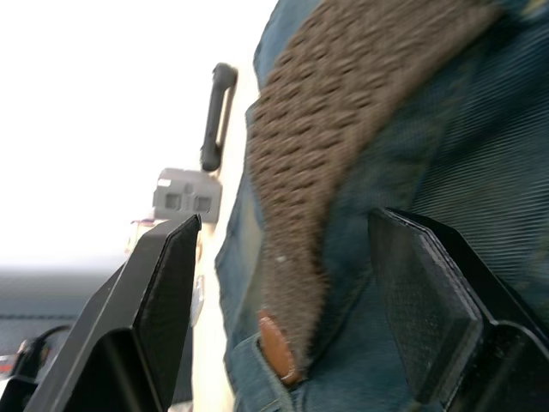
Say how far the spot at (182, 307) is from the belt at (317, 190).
Approximately 4.5 cm.
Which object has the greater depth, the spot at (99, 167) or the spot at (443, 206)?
The spot at (99, 167).
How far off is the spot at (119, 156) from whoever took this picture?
Approximately 79.3 cm.
